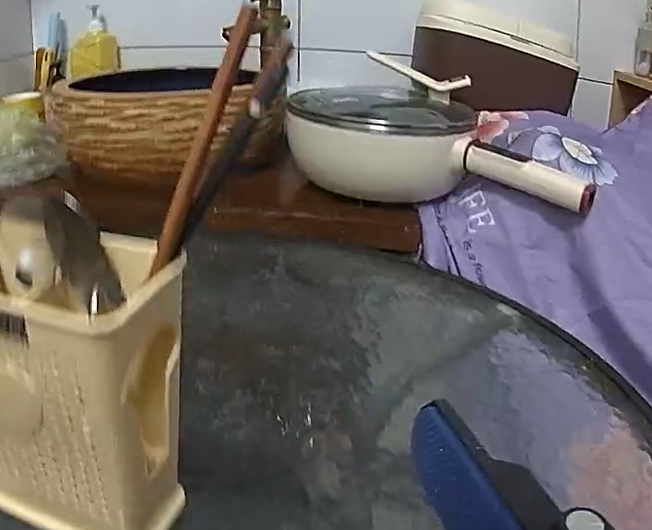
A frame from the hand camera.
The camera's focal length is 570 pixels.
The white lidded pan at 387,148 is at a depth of 70.9cm.
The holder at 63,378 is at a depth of 20.3cm.
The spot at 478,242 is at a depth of 72.9cm.
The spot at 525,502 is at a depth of 8.7cm.
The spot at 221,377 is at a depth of 42.0cm.
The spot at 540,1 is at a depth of 102.6cm.
